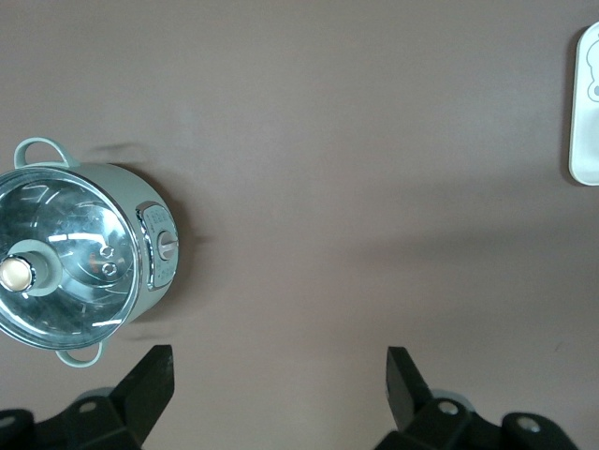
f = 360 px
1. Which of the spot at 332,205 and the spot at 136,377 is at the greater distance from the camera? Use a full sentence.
From the camera's viewpoint, the farther of the spot at 332,205 and the spot at 136,377 is the spot at 332,205.
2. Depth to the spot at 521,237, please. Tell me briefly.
The spot at 521,237 sits 549 millimetres from the camera.
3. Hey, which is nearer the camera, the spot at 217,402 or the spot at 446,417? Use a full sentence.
Out of the spot at 217,402 and the spot at 446,417, closest to the camera is the spot at 446,417.
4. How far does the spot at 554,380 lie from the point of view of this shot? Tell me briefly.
The depth of the spot at 554,380 is 583 millimetres.
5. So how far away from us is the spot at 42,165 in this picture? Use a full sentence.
Measured from the camera, the spot at 42,165 is 445 millimetres away.
